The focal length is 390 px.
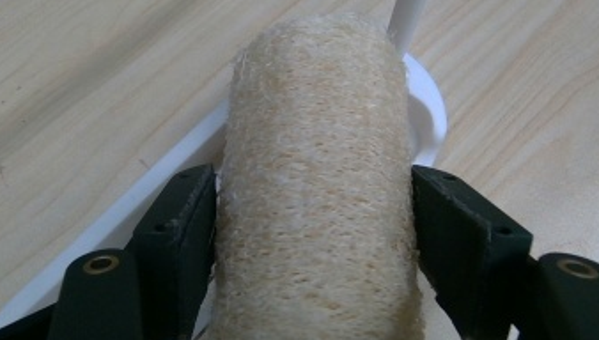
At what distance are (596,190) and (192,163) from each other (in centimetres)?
13.6

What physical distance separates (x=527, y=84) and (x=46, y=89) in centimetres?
18.5

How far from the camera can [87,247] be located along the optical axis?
10.8cm

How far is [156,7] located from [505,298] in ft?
0.530

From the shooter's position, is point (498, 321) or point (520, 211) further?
point (520, 211)

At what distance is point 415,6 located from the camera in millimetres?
101

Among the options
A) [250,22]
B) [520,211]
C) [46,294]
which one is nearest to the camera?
[46,294]

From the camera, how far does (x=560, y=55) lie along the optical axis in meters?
0.155

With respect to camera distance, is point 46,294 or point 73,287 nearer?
point 73,287

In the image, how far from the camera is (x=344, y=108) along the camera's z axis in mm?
77

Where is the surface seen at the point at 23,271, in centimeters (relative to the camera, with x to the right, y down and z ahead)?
(-9.0, 3.3, 12.0)

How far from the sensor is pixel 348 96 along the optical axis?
0.257 feet

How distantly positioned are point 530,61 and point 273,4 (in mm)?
105

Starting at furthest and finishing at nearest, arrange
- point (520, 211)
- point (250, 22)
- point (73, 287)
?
point (250, 22) → point (520, 211) → point (73, 287)

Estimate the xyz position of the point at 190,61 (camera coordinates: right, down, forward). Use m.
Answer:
(-0.044, -0.043, 0.151)

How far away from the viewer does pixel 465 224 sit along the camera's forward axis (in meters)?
0.073

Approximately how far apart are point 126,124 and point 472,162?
126mm

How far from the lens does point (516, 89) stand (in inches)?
5.86

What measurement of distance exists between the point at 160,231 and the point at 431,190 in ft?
0.183

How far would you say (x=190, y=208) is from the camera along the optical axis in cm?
7.4

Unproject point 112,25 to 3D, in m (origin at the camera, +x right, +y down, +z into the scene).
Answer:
(-0.078, -0.061, 0.156)

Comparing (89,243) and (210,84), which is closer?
(89,243)

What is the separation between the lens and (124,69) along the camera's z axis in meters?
0.149
